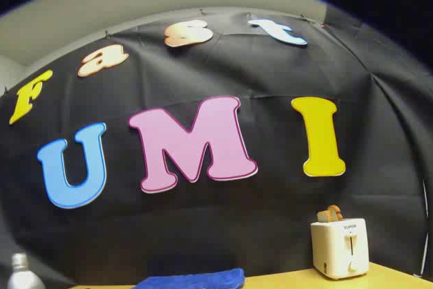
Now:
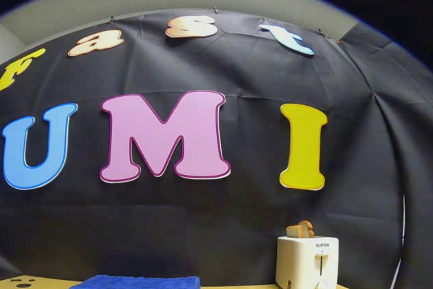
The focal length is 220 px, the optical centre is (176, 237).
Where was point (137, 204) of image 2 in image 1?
[178, 209]
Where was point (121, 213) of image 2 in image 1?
[166, 218]
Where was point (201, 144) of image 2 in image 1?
[227, 147]
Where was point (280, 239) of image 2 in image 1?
[312, 225]
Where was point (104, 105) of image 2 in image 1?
[131, 122]
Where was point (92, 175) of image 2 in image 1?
[132, 188]
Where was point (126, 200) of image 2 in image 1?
[166, 206]
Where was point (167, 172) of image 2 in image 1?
[201, 177]
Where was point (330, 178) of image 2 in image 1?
[350, 163]
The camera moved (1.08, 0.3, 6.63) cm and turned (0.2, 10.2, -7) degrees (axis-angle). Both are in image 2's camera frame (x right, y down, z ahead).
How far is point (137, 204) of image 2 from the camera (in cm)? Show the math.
Match in image 1: (178, 209)
Lens distortion: too large to triangulate
Depth by eye ≈ 64.3 cm
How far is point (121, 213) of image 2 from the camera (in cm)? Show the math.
Match in image 1: (166, 218)
Lens distortion: too large to triangulate
Depth by eye ≈ 65.3 cm
